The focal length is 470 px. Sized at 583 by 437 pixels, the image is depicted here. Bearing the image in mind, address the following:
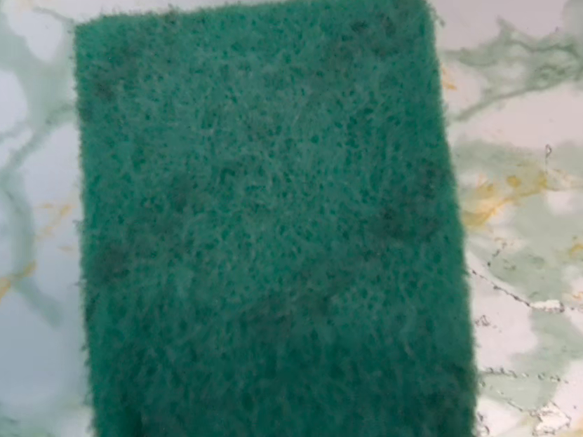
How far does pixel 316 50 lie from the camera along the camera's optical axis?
8.7 cm

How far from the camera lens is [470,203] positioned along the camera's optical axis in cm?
17.6

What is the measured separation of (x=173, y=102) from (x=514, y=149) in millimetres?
139

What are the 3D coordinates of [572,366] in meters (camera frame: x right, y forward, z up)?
(0.098, 0.171, -0.048)

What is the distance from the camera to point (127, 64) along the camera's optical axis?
3.38 inches

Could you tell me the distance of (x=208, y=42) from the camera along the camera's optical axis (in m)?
0.09

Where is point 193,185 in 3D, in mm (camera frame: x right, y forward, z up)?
(-18, 84, 6)

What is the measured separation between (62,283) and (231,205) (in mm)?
126

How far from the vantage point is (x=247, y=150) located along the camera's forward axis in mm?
85

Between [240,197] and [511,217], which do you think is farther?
[511,217]

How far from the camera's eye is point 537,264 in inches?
6.84

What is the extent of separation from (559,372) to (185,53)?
0.16 metres

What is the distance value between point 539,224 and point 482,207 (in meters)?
0.02

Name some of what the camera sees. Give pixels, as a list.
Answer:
- dark green sponge (269, 238)

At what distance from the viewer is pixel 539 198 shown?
17.5 cm

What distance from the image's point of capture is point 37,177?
0.18m
